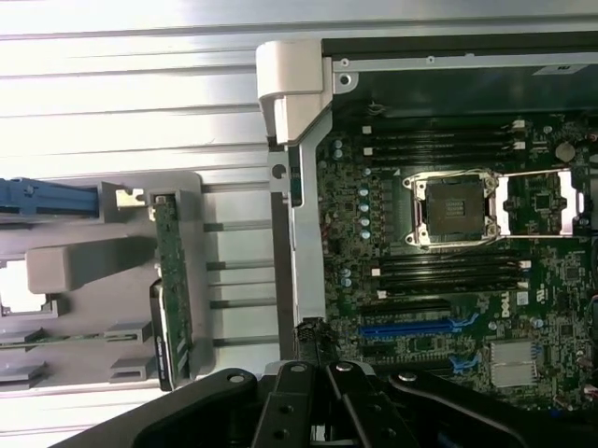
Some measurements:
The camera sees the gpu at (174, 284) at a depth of 12.4 inches.
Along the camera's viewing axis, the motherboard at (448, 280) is 14.3 inches out.
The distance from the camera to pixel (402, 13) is 14.6 inches.
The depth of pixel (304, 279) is 8.2 inches.
